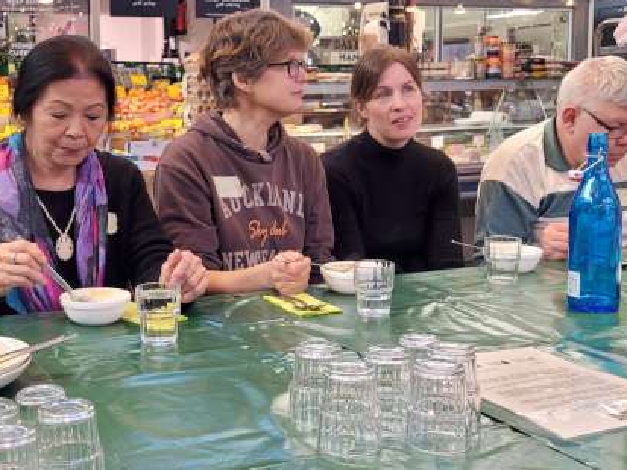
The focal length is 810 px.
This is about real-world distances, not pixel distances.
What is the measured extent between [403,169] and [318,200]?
1.41 ft

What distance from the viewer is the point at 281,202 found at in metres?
2.56

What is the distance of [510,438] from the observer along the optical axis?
1197 mm

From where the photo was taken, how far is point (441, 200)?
2.97m

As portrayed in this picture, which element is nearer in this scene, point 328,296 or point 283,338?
point 283,338

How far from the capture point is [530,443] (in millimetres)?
1182

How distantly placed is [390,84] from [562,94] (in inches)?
22.0

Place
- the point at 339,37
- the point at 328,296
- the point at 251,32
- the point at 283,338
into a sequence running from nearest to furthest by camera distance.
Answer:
the point at 283,338 < the point at 328,296 < the point at 251,32 < the point at 339,37

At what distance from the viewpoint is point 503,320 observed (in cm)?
184

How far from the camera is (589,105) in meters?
2.65

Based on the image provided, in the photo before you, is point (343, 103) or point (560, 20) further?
point (560, 20)

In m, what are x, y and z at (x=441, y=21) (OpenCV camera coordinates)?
(1.40, -2.39, 9.16)

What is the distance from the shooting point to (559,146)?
277 centimetres

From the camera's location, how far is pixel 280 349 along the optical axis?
5.16 ft

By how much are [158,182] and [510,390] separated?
136 centimetres

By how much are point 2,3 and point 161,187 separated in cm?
546

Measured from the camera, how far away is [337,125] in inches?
233

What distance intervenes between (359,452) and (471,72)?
526 centimetres

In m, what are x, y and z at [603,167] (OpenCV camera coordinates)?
(0.63, -0.15, 1.88)

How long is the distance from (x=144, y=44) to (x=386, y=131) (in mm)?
11030

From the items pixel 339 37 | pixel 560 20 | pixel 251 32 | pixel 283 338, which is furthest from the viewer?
pixel 560 20

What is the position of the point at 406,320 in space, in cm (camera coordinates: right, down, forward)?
(20, 19, 182)
